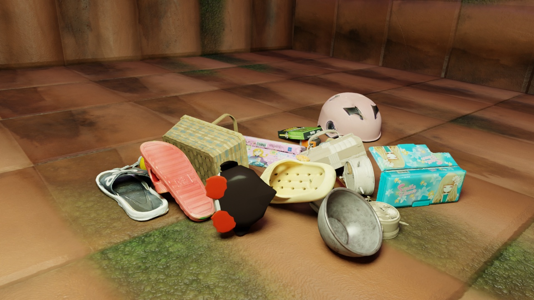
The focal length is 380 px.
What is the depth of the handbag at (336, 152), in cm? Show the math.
Edge pixels: (310, 137), (366, 155)
Real size across the line of sight ~ 17.1 cm
Apparent size = sqrt((366 - 310)**2 + (155 - 137)**2) = 59 px
Depth = focal length * real size / apparent size = 380 * 17.1 / 59 = 110.1 cm
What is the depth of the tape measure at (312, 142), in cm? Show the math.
Edge pixels: (299, 144), (320, 141)
Real size across the line of sight ~ 7.4 cm
Apparent size = sqrt((320 - 299)**2 + (144 - 141)**2) = 21 px
Depth = focal length * real size / apparent size = 380 * 7.4 / 21 = 133.9 cm
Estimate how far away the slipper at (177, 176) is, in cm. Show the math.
Edge pixels: (151, 140), (200, 221)
Real size across the line of sight ~ 22.2 cm
Apparent size = sqrt((200 - 151)**2 + (221 - 140)**2) = 95 px
Depth = focal length * real size / apparent size = 380 * 22.2 / 95 = 88.8 cm
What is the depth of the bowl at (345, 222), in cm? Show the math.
Edge pixels: (349, 189), (349, 256)
Real size across the line of sight ~ 13.6 cm
Apparent size = 256 - 189 = 67 px
Depth = focal length * real size / apparent size = 380 * 13.6 / 67 = 77.1 cm
